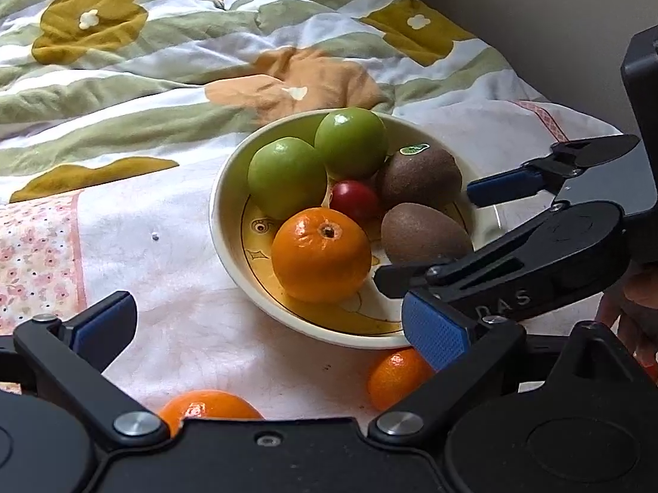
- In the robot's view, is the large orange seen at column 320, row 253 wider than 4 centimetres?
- Yes.
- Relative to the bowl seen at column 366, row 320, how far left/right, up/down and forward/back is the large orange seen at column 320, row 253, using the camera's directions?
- Left by 3.1 centimetres, up by 4.4 centimetres, back by 1.7 centimetres.
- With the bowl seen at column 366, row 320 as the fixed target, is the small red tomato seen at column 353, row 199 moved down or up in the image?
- Down.
